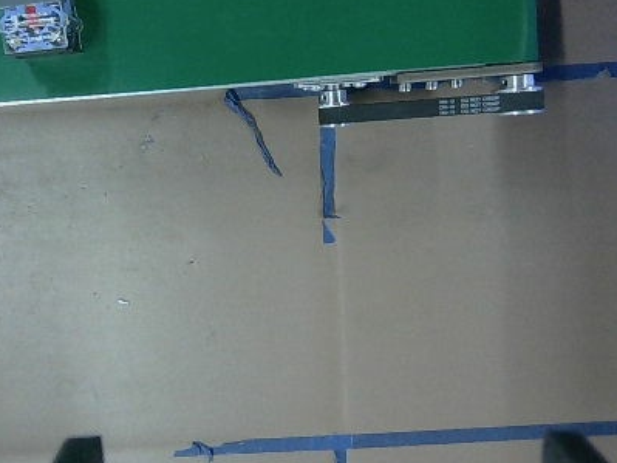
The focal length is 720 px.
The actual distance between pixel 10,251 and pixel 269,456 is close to 22.3 centimetres.
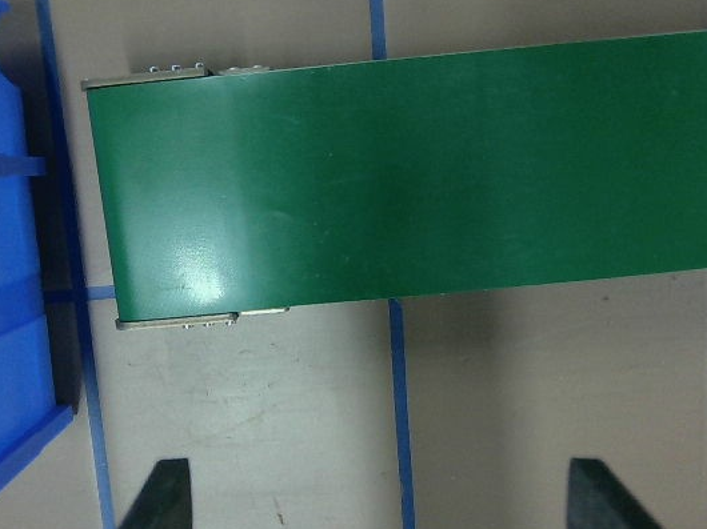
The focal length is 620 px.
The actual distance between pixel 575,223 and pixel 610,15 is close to 16.6 centimetres.
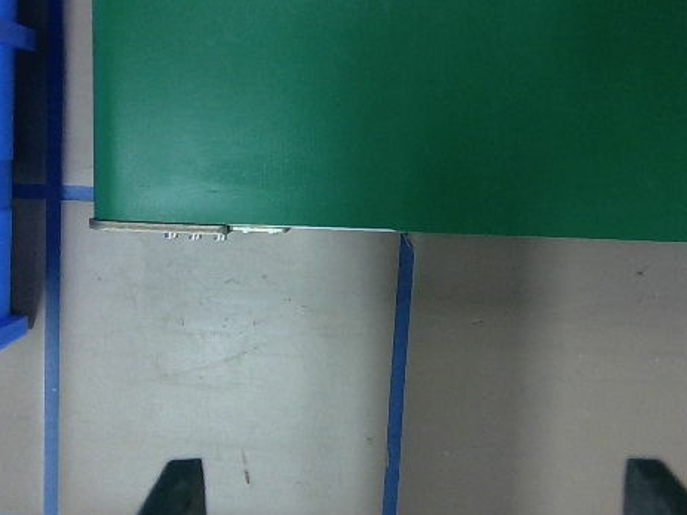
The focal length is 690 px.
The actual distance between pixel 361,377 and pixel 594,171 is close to 20.9 centimetres.
